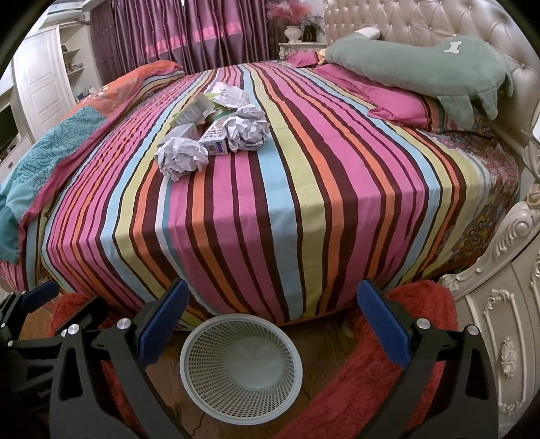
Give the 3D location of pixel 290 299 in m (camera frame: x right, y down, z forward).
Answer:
(0.030, 0.145, 0.365)

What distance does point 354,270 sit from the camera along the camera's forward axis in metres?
0.325

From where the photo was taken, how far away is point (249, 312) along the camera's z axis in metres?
0.396

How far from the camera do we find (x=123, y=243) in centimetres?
24.6

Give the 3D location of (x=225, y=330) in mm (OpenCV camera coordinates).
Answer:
(-113, 256, 433)

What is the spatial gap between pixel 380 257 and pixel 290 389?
31.3 cm

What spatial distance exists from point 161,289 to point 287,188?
27.1cm

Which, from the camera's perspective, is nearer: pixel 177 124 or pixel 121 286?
pixel 121 286

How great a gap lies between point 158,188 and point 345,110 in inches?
16.59

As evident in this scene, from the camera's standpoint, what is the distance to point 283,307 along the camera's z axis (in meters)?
0.387

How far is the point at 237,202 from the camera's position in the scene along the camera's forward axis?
0.256 m

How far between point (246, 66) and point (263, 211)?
1.398 meters

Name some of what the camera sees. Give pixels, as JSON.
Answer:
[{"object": "white mesh wastebasket", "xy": [241, 366]}, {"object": "red rug", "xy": [354, 365]}, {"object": "green plush pillow", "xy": [422, 64]}]

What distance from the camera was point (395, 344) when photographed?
6.2 cm

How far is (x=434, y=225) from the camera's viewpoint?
0.290 meters

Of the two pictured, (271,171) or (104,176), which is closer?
(271,171)

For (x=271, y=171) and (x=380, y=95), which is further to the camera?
(x=380, y=95)

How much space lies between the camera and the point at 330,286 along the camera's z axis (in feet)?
1.134
